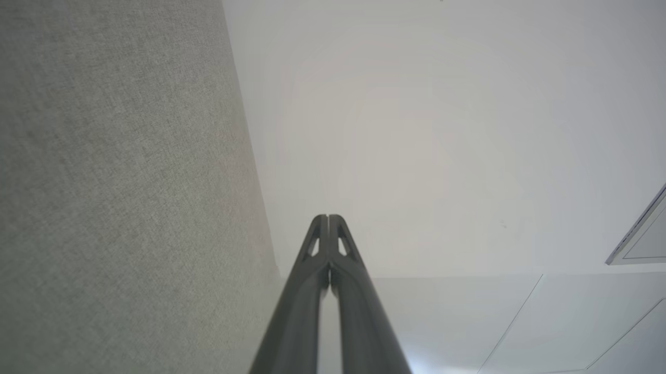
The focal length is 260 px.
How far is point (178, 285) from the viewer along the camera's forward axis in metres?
0.207

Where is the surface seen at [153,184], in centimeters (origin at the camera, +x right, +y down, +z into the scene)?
(-13.1, -1.1, 18.3)

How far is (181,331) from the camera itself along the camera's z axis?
0.209 m

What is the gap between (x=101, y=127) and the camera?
0.462 feet

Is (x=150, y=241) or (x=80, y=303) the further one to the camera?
(x=150, y=241)

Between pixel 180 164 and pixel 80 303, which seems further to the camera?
pixel 180 164

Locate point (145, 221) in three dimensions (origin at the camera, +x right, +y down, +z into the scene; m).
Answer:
(-0.130, 0.015, 0.174)

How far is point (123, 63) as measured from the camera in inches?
6.11

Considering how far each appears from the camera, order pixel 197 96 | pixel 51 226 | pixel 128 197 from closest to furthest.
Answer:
pixel 51 226, pixel 128 197, pixel 197 96

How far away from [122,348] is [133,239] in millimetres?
69

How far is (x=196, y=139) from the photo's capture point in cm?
24.8

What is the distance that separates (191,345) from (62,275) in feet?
0.454

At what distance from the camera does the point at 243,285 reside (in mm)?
358

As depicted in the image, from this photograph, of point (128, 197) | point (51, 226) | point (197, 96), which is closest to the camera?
point (51, 226)

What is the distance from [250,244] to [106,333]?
0.836 ft

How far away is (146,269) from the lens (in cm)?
17.4

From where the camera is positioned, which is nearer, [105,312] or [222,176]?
[105,312]

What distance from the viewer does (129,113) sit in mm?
161

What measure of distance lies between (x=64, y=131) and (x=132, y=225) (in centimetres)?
6.6

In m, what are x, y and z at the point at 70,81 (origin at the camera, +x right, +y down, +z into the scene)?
(-0.135, -0.061, 0.123)

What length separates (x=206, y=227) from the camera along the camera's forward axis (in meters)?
0.261

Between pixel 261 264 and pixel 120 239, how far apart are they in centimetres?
32.1

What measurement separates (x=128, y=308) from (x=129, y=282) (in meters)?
0.016
